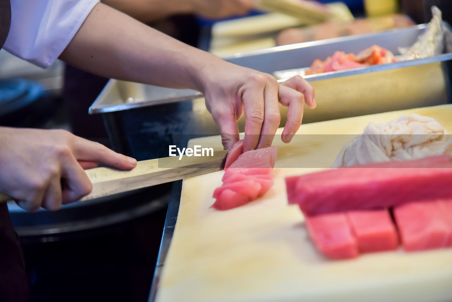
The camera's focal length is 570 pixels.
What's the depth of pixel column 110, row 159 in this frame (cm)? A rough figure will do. I'd estimate 75 cm.
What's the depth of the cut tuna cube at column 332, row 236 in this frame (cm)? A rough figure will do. I'd estimate 60 cm.
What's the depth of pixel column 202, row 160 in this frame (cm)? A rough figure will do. I'd estimate 81 cm.
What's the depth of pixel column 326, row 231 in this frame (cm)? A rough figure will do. I'd estimate 60 cm.
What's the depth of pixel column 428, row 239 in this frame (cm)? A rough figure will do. I'd estimate 58 cm.
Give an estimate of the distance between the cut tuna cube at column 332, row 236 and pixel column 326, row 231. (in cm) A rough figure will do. roughly 1 cm
